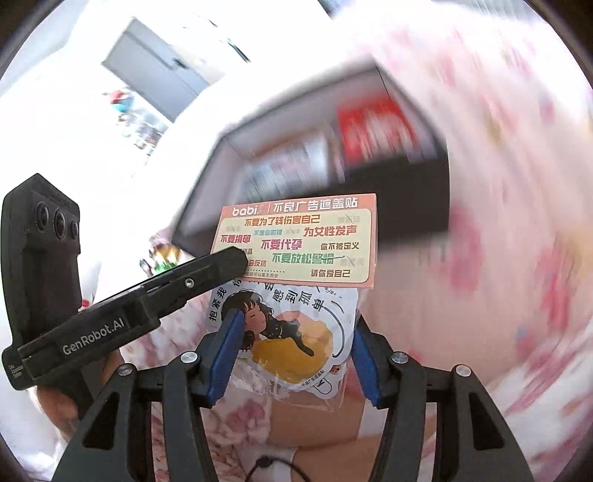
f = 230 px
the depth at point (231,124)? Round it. approx. 67 cm
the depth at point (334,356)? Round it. approx. 11 cm
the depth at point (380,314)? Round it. approx. 25 cm
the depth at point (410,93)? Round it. approx. 33 cm
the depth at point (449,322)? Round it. approx. 20 cm
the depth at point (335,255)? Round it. approx. 13 cm
